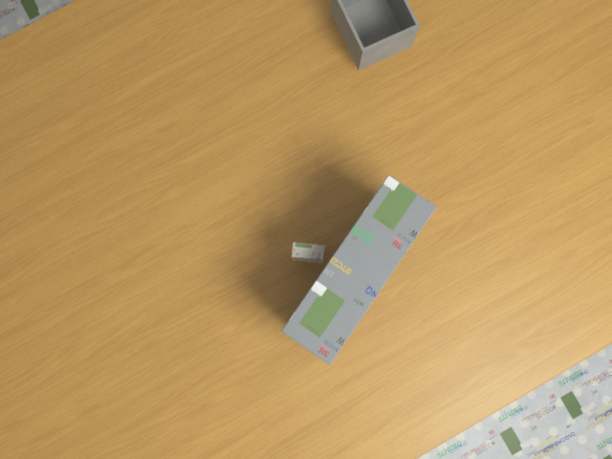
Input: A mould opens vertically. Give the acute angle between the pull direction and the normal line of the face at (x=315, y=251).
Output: 0°
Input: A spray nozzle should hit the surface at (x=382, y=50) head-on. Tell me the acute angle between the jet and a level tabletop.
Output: 0°
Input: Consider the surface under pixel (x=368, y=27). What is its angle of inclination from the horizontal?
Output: 0°
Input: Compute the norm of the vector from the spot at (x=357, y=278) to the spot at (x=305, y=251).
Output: 8 centimeters
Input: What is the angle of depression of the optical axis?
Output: 84°
